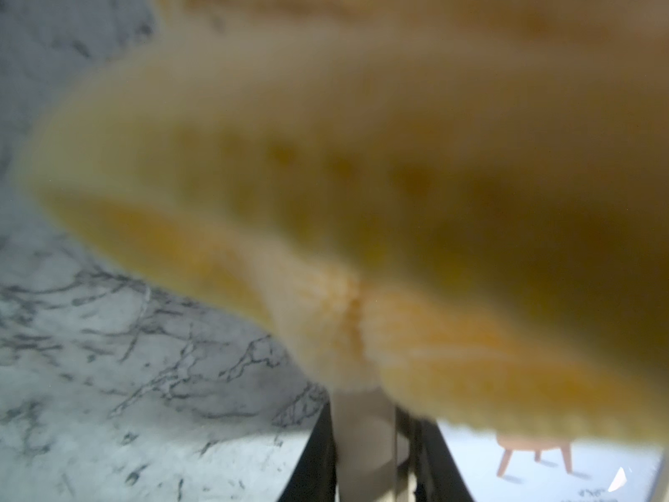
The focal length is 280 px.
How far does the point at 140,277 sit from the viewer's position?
79 millimetres

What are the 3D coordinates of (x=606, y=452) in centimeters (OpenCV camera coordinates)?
(10.5, 7.3, 9.7)

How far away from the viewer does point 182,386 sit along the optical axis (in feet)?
0.287

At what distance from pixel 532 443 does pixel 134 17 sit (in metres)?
0.167

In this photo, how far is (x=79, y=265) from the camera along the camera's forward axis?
0.078m

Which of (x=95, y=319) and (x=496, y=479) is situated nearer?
(x=95, y=319)

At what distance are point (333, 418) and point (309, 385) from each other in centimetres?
1.9

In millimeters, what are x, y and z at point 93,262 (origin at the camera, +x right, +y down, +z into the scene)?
(-60, 3, 78)

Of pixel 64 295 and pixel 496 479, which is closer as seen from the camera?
pixel 64 295

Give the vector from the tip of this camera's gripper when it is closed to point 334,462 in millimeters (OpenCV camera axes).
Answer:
(-11, -5, -28)

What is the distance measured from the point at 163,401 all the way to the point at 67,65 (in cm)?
8.2

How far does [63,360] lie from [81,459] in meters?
0.034

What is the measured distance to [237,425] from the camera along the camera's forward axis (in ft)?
0.300

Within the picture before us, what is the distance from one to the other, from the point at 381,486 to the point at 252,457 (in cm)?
5.0

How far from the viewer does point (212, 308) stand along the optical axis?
0.082 metres

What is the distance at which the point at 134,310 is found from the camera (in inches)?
3.19

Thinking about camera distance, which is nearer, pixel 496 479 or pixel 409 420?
pixel 409 420

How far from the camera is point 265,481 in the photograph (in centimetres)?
9.8

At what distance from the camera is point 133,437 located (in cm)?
9.3

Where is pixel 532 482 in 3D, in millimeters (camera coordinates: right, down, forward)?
(79, 86, 103)

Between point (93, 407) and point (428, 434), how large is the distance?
0.312 feet

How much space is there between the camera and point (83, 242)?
7.8 centimetres

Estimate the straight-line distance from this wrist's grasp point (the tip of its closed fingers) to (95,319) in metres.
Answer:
0.082

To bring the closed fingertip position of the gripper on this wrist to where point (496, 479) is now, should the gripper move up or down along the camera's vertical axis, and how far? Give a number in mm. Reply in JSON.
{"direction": "down", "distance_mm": 32}
